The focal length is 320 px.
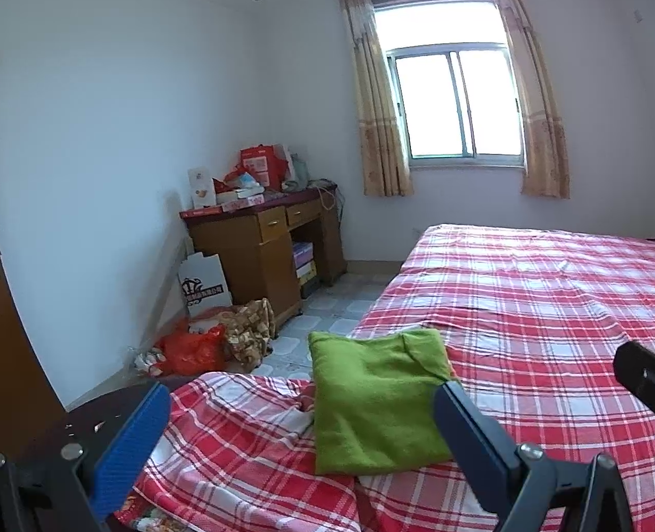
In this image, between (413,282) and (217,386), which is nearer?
(217,386)

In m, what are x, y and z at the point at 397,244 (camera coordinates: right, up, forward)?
(0.561, 0.177, 2.493)

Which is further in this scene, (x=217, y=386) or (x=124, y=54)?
(x=124, y=54)

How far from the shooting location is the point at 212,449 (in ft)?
1.17

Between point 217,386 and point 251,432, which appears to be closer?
point 251,432

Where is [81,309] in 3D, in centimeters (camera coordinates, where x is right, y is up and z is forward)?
(-120.1, -19.0, 118.8)

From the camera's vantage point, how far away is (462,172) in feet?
7.01

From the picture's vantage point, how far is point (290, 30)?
227.0 cm

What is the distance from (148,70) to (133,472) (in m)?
2.17

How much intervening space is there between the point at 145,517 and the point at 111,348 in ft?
4.76

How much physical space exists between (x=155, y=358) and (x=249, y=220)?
35.85 inches

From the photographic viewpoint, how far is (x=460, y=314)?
0.63m

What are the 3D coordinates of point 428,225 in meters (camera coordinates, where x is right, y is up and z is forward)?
(0.779, 0.321, 2.342)

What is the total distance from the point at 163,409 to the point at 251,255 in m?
1.65

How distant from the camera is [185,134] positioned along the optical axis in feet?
5.87

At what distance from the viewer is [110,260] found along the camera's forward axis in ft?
4.46

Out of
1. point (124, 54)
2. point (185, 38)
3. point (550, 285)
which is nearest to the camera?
point (550, 285)

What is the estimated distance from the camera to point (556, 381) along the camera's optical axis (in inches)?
15.44

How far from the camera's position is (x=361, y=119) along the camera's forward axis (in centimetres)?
219.8

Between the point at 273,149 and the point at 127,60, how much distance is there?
1.26m

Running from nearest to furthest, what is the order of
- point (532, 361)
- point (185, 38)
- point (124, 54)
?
1. point (532, 361)
2. point (124, 54)
3. point (185, 38)

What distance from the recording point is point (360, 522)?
25.9cm

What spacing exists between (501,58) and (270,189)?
2.09 meters
